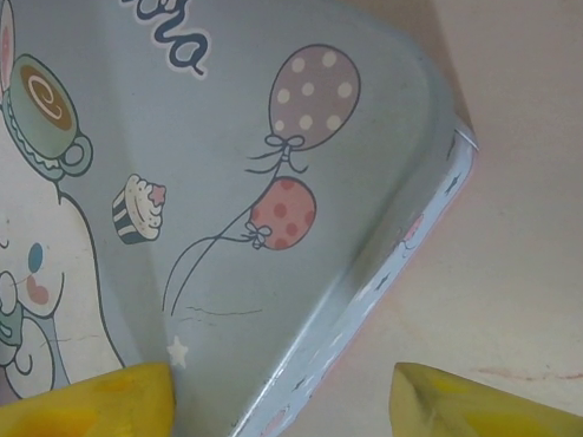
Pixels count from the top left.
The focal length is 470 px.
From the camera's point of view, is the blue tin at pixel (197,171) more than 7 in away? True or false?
false
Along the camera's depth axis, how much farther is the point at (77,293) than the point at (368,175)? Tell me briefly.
About 1.2 in further away.
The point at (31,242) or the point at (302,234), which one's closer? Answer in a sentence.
Pretty sure it's the point at (302,234).
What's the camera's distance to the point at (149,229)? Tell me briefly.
Roughly 3.4 in.
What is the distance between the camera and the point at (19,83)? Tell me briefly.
Approximately 4.1 in.
